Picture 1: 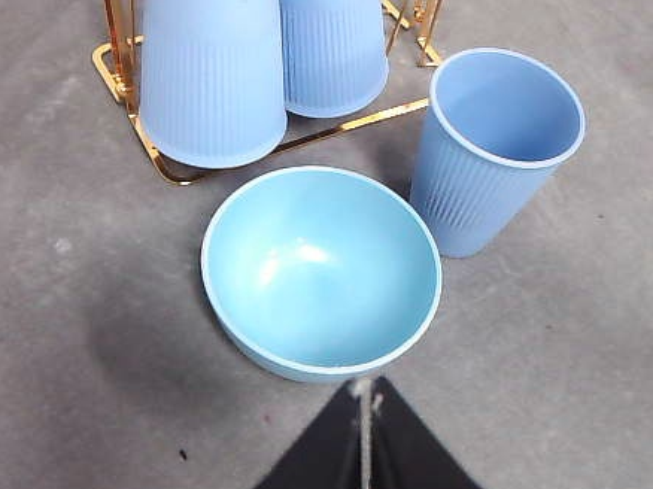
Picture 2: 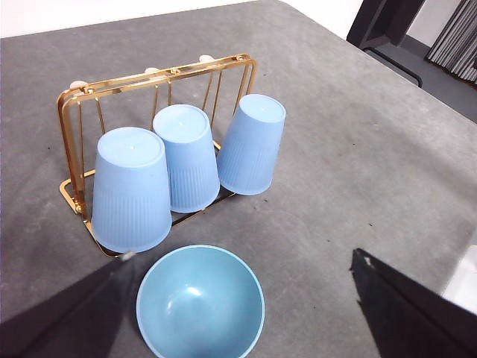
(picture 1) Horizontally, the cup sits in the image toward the right.
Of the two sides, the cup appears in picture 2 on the left.
